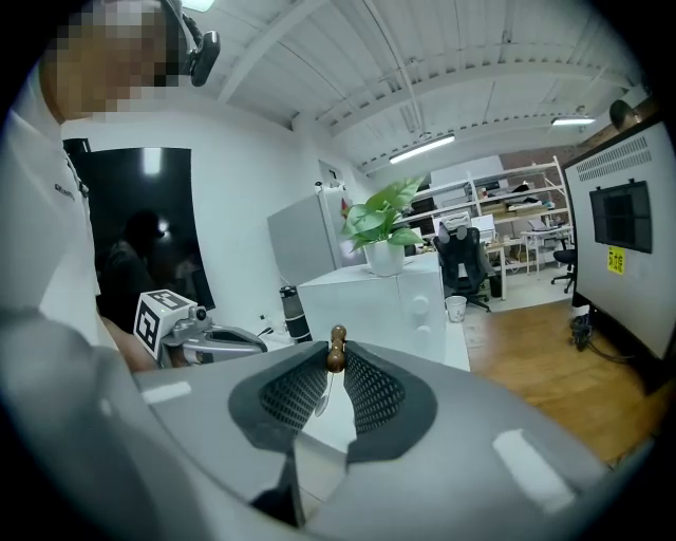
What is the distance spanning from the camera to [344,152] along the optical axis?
2.275 m

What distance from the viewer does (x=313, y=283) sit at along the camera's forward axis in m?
0.548

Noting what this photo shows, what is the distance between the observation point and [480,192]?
2.232m

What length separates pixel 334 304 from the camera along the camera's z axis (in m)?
0.489

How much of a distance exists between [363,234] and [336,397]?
40.9 centimetres

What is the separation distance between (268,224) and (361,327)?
1091 mm

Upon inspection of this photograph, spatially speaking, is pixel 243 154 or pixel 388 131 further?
pixel 388 131

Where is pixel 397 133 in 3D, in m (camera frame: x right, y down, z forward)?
(1.069, -2.401, 2.294)

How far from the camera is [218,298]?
0.843 metres

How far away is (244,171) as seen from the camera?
1.069 meters

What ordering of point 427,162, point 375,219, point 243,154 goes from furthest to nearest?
1. point 427,162
2. point 243,154
3. point 375,219

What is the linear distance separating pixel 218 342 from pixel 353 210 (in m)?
0.289

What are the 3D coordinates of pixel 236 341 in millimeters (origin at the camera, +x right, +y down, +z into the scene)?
(-138, 102, 182)

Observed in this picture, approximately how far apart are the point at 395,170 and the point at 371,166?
70.2cm

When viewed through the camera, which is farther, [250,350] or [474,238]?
[474,238]

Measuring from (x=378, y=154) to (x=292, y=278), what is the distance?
333.2cm

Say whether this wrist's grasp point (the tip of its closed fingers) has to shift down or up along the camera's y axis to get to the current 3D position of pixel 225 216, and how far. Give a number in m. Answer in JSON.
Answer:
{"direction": "up", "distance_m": 0.399}

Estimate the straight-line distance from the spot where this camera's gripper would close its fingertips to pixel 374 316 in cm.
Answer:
33.6

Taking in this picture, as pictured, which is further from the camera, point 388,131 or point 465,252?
point 388,131

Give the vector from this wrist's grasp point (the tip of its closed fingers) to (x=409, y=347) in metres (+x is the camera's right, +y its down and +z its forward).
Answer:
(0.193, 0.159, 0.267)

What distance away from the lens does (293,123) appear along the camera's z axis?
163.1cm

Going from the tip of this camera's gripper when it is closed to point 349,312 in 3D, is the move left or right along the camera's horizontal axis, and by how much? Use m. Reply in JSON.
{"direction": "right", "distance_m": 0.038}

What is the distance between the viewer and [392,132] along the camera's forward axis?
225.7cm

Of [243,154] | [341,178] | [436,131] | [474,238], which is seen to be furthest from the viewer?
[436,131]

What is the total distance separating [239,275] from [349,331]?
87.7 cm

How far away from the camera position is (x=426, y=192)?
2833 millimetres

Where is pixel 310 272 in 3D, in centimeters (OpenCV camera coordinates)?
(-19.4, 3.9, 107.1)
